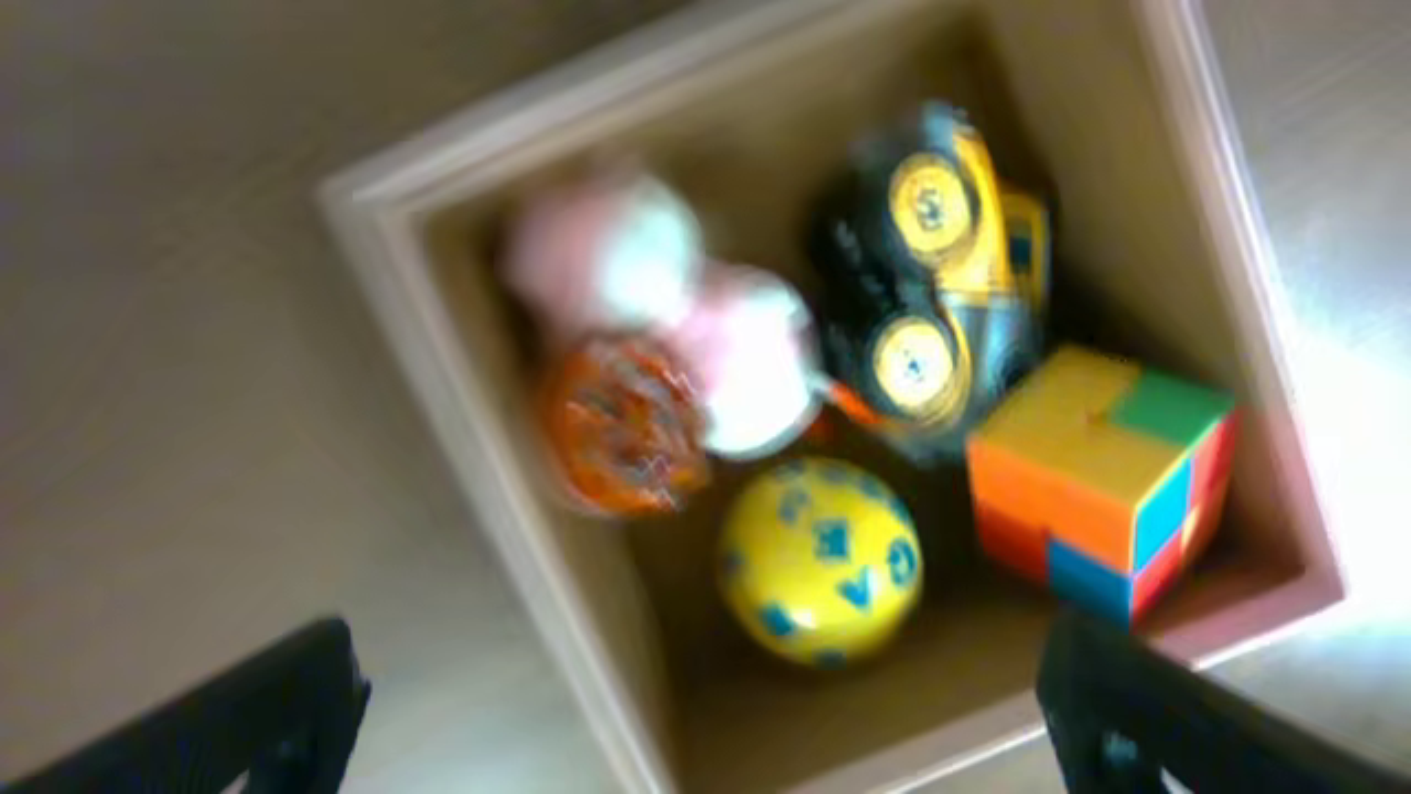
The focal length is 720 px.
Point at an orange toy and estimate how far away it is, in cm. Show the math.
Location: (618, 431)
Edges: (606, 338), (634, 517)
Apparent size = sqrt((634 - 606)**2 + (517 - 338)**2) = 181 px
Actual size ~ 5.3 cm
Distance = focal length * actual size / apparent size = 720 * 5.3 / 181 = 21.1 cm
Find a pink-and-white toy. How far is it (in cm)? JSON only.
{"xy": [660, 287], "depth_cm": 21.1}
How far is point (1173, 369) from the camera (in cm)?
20.7
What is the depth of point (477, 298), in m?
0.200
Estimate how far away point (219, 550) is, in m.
0.271
